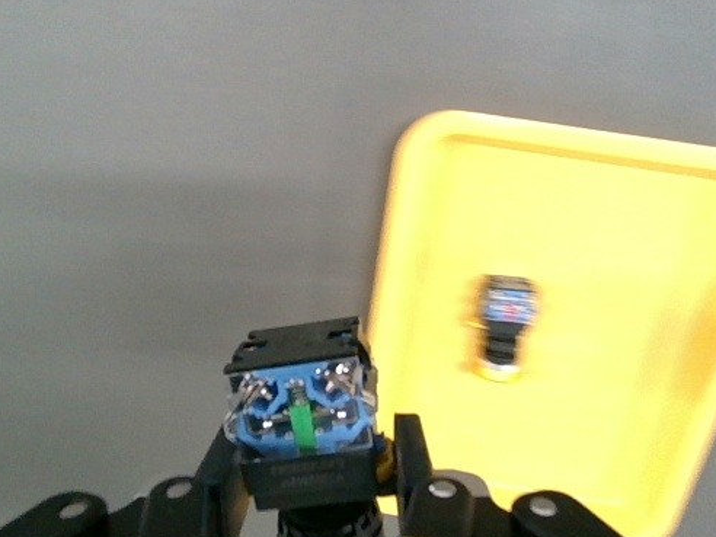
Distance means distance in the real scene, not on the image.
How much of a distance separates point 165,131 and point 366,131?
147mm

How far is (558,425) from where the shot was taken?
0.466 meters

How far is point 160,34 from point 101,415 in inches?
12.99

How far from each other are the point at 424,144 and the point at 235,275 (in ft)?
0.594

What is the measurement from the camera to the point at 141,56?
38.8 centimetres

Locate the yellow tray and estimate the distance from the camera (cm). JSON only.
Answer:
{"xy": [636, 224], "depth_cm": 40.3}

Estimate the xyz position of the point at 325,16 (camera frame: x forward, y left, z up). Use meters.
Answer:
(0.371, 0.022, 0.168)

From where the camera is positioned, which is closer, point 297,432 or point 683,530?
point 297,432

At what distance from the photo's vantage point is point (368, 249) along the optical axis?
0.426 metres

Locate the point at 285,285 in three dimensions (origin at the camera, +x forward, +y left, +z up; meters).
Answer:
(0.442, 0.057, -0.013)

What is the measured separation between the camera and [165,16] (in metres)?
0.378

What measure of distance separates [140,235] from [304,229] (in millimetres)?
130

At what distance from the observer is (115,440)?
509 mm

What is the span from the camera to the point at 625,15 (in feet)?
1.172

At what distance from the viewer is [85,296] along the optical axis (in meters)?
0.459

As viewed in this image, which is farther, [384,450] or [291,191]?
[291,191]

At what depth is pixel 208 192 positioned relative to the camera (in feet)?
1.377

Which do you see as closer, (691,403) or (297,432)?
(297,432)
